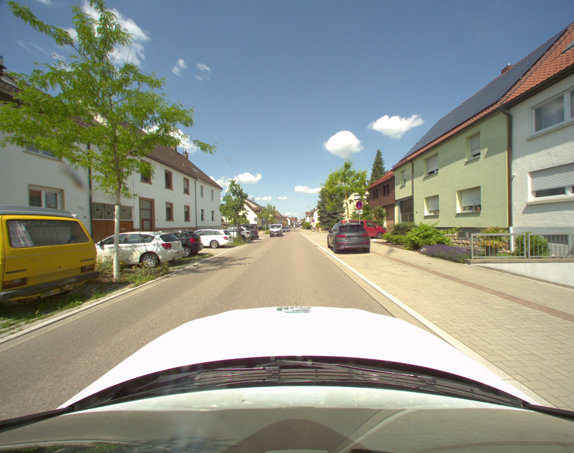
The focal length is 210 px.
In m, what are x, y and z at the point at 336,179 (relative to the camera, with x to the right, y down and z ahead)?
(3.44, -3.38, 16.21)

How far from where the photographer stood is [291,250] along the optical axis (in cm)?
1335

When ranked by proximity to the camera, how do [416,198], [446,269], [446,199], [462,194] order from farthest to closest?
[416,198]
[446,199]
[462,194]
[446,269]

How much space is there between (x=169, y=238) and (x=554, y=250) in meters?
15.8

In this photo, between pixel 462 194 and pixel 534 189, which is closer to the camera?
pixel 534 189

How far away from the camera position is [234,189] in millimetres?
19534

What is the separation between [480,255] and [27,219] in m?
13.7

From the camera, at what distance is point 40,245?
414cm

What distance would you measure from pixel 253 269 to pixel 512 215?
11852 mm

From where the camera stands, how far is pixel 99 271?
540 cm

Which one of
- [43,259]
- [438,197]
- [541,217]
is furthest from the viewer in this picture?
[438,197]

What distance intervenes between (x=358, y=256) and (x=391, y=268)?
300cm

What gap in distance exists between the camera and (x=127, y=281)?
6.29 meters

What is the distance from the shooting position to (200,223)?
27338mm

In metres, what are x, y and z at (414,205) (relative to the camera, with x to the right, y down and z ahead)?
(10.25, -1.62, 17.85)

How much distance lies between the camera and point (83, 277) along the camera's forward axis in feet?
15.8

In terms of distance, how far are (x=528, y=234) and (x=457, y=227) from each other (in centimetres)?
387

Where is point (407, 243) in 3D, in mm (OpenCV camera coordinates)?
(6889, 1041, 12667)

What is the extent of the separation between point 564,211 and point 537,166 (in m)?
2.07

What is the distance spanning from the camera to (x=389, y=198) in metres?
22.9

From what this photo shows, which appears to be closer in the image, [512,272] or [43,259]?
[43,259]

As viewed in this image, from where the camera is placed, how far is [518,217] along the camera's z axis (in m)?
9.62

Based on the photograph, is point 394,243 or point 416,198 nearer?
point 394,243
